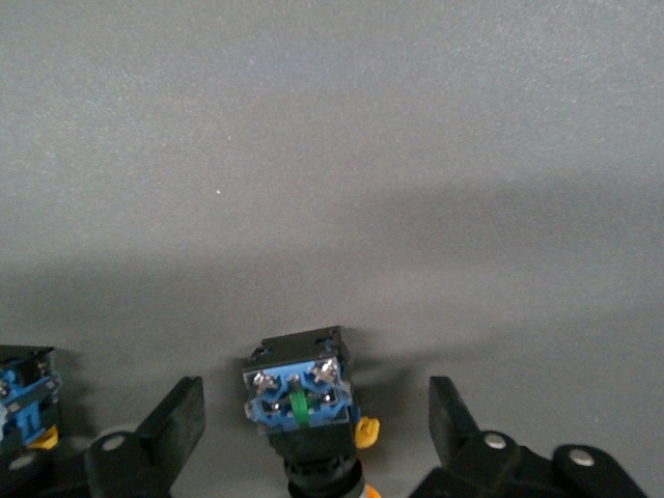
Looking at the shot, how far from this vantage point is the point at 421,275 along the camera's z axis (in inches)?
6.12

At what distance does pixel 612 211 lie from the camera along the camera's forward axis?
148 millimetres

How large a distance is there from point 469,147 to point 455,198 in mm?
19

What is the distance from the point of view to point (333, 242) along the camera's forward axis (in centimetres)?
15.4

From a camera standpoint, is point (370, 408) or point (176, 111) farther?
point (370, 408)

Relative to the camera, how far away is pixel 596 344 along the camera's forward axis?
0.521 feet

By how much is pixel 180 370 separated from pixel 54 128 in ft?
0.347

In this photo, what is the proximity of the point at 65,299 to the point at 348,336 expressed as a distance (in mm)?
116

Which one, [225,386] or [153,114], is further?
[225,386]

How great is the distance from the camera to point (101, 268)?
0.159 metres

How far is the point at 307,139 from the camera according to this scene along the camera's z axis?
5.76 inches

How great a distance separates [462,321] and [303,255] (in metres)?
0.068

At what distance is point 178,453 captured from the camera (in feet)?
0.428

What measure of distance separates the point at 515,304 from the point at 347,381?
0.072 m

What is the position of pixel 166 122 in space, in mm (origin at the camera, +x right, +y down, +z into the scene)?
(-62, -47, 146)

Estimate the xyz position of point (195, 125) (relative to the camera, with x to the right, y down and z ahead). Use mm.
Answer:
(-51, -46, 146)

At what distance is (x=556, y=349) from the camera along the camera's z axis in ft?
0.524

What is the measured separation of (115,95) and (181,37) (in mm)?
32

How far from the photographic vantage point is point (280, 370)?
140 mm

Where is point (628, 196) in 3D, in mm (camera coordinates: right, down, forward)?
(108, -20, 147)
